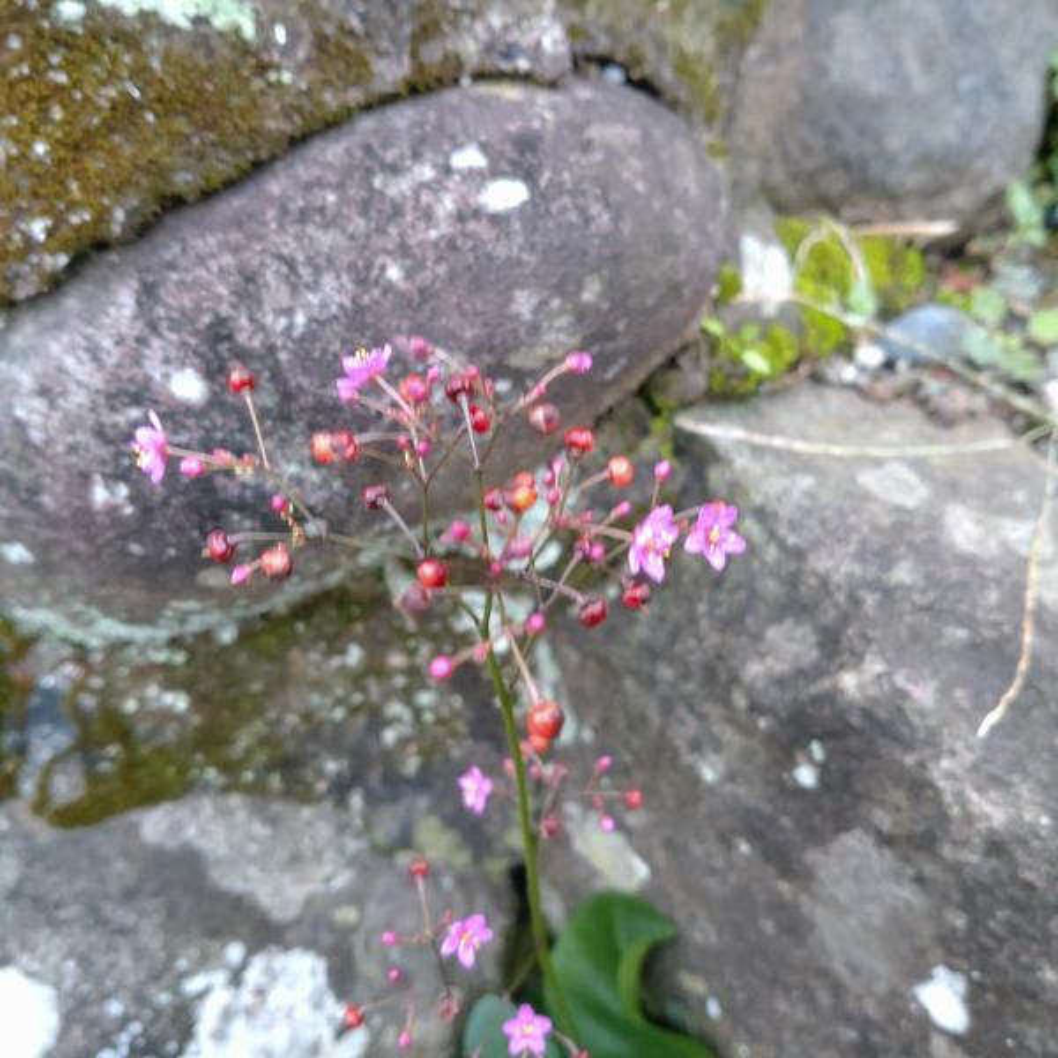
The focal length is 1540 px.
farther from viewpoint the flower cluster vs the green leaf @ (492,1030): The green leaf.
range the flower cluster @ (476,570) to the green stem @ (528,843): 4.8 centimetres.
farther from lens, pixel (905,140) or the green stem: Pixel (905,140).
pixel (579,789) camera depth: 34.0 centimetres.
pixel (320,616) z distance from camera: 34.0 centimetres.
